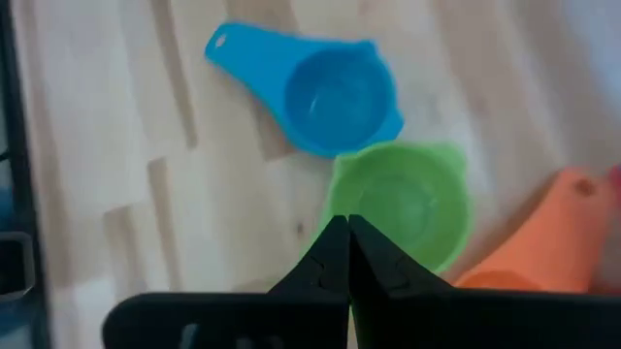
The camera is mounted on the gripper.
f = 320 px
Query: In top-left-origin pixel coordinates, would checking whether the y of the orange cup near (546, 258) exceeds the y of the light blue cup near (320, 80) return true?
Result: Yes
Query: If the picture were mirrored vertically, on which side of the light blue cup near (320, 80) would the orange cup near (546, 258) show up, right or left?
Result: Right
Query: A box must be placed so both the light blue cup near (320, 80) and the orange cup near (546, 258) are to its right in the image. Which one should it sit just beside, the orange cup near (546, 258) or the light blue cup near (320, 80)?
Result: The light blue cup
